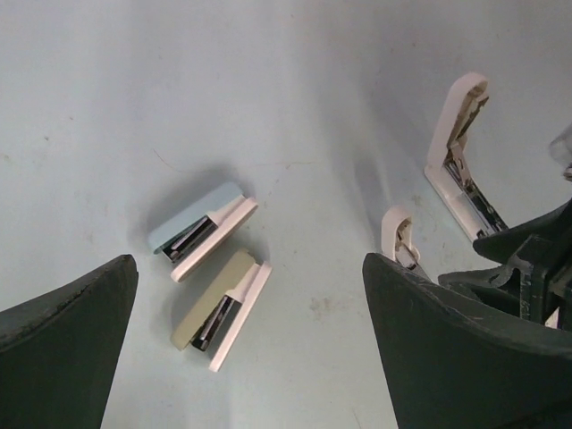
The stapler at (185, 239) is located 0.207 m from the end effector's fingertips.
